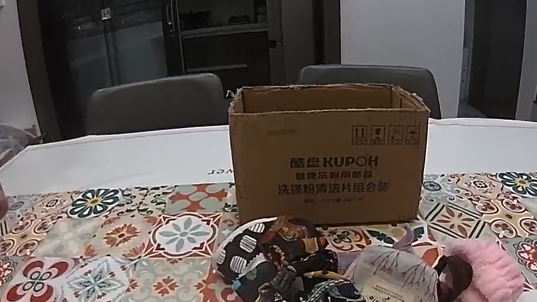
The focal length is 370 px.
Assuming x increases rightward, does the dark brown scrunchie have a smaller x-coordinate than the image's centre pixel? -> No.
Turn this picture through a full turn: is the dark brown scrunchie then on the left or right of it? -> Right.
